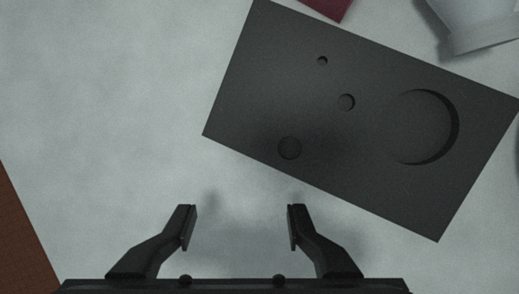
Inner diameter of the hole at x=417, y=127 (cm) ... 5.0
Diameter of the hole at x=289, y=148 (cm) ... 1.7
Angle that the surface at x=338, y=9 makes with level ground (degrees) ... 90
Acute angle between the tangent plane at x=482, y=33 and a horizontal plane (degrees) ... 33
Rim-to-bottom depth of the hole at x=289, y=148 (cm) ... 0.7
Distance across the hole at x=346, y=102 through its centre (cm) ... 1.2
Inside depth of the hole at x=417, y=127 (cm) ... 0.9
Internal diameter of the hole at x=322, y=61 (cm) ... 0.7
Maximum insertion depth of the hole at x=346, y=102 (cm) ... 1.0
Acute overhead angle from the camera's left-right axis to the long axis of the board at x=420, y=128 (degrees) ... 23
